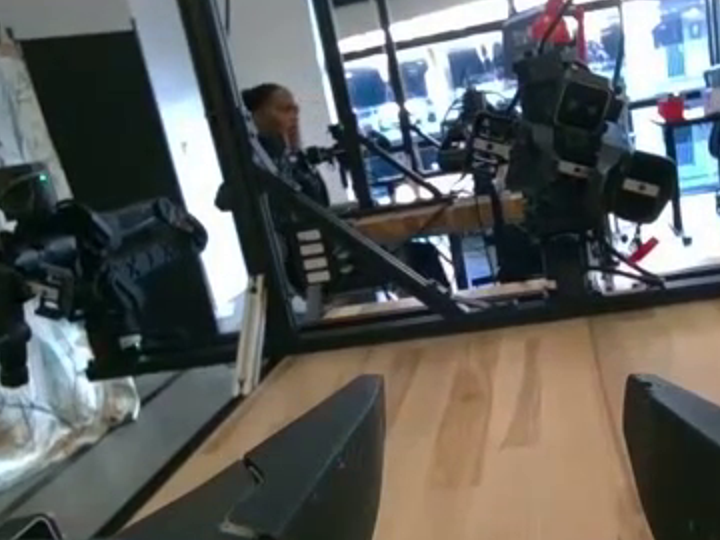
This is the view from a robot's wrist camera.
[request] What's the camera's distance to the point at <309, 331>? Round it.
[reply] 33 inches.
[request] Is the point at <91, 445> more remote from the camera than the point at <83, 527>? Write 1 for yes and 0 for no.
[reply] 1
[request] depth from camera for the point at <421, 15>
Round it.
[reply] 181 inches.
